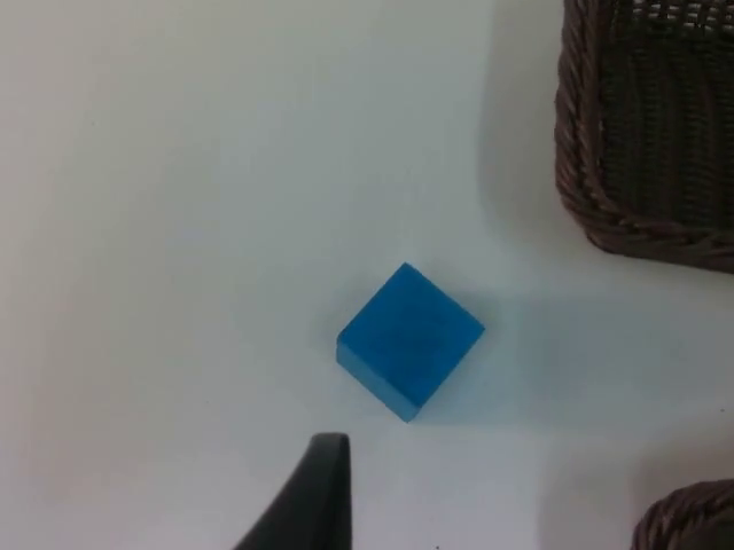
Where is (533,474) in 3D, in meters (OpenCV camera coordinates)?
(0.080, 0.092, 0.347)

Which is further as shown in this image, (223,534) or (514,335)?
(514,335)

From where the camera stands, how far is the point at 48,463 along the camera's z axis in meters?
0.338

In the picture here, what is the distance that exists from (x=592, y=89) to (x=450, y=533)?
224 millimetres

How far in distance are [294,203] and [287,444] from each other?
0.131 m

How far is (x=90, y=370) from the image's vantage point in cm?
35.3

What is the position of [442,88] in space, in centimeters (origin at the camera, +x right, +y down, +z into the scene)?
(4.2, -11.9, 42.0)

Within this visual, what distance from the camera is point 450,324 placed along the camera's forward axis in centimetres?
32.0

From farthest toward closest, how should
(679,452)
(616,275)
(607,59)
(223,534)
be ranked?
(607,59)
(616,275)
(679,452)
(223,534)

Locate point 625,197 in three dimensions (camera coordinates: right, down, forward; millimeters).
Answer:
(138, -49, 385)

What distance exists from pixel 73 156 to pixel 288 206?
4.80 inches

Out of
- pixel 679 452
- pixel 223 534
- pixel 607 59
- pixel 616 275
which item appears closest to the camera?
pixel 223 534

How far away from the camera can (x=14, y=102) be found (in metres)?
0.403

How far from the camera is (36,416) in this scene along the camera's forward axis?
345 millimetres

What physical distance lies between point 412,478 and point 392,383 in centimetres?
6.1

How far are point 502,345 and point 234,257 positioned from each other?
150mm

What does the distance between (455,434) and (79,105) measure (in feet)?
0.913

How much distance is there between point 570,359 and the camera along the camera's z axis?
0.367 metres

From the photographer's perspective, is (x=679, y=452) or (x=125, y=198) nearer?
(x=679, y=452)

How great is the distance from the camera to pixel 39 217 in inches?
14.94

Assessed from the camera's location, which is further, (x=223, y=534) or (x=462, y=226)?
(x=462, y=226)

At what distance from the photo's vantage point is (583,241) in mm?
390

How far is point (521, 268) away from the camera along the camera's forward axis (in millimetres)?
383
